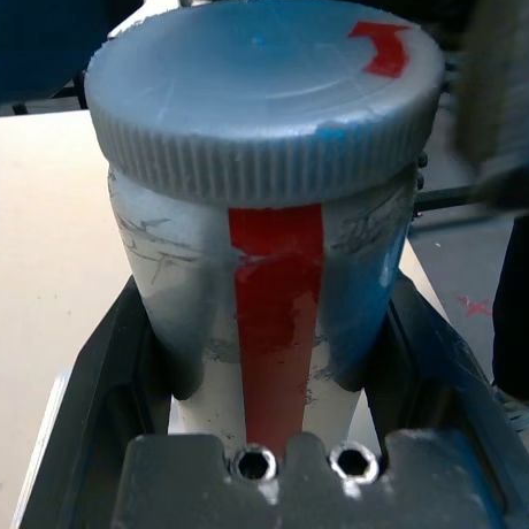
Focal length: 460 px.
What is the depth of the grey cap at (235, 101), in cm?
7.0
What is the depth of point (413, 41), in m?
0.074
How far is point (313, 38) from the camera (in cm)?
7.7
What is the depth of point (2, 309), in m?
0.330
